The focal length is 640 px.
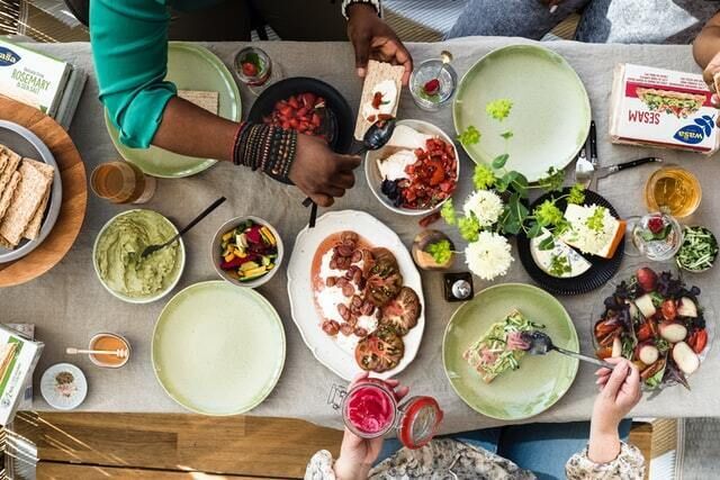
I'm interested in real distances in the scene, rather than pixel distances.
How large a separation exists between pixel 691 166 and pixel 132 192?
1268 mm

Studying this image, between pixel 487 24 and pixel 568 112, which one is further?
pixel 487 24

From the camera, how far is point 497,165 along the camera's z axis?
1254 millimetres

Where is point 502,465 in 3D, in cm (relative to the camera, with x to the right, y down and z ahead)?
(35, 56, 159)

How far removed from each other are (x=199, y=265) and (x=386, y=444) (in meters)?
0.69

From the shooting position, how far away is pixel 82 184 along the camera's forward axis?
53.6 inches

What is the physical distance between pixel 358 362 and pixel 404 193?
384mm

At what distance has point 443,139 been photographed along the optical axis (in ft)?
4.68

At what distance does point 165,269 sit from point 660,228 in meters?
1.10

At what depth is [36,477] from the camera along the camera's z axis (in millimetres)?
2254

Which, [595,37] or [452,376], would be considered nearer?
[452,376]

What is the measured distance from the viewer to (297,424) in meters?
2.23

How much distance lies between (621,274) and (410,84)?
646mm

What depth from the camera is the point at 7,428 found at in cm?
219

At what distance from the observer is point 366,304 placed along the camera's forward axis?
1404 millimetres

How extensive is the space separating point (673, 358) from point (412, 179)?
2.29 ft

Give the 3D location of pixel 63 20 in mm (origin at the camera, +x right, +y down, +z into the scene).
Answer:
(-988, -731, 2139)

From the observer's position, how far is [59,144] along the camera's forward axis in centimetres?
136

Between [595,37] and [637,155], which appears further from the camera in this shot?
[595,37]

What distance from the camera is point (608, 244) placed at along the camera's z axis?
1384 mm

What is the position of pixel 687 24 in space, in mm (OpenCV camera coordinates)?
(831, -547, 1626)
